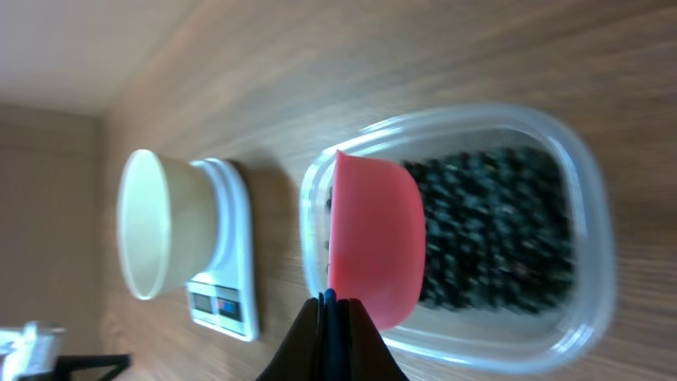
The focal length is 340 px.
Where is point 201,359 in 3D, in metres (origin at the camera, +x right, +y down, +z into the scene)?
(-0.197, 0.250, 0.503)

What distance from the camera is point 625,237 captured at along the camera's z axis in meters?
0.170

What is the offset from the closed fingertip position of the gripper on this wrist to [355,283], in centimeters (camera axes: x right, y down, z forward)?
(0.7, -0.4, 2.0)

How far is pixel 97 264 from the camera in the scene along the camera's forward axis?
0.969 metres

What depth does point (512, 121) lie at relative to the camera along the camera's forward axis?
141 millimetres

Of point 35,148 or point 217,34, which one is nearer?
point 217,34

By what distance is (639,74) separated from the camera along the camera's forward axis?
0.167 m

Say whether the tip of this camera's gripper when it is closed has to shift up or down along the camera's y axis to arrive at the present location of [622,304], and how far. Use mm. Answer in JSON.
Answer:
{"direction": "down", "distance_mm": 23}

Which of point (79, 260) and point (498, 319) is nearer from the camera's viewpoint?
point (498, 319)

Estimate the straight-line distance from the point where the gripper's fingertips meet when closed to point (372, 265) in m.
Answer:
0.028

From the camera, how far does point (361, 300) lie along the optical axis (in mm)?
115

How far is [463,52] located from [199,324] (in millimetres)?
498

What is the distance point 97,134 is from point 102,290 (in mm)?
439

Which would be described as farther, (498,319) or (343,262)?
(498,319)

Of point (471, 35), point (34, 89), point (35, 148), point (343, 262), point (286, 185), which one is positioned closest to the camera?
point (343, 262)

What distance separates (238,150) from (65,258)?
816 mm

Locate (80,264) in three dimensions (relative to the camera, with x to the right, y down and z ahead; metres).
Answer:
(-0.706, 0.206, 0.944)

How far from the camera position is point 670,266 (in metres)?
0.159

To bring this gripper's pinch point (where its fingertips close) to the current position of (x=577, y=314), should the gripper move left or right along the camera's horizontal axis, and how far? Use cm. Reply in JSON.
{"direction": "right", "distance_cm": 9.1}

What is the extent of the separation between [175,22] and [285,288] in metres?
0.490

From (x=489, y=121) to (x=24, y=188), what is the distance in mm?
1132

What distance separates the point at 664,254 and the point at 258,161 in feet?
1.146

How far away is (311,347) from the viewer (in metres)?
0.065

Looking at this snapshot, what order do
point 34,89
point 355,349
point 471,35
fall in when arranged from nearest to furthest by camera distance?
point 355,349 < point 471,35 < point 34,89

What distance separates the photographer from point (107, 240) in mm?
901

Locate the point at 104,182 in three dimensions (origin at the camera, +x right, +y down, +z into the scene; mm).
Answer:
(-627, -20, 925)

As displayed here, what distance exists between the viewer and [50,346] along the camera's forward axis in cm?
32.6
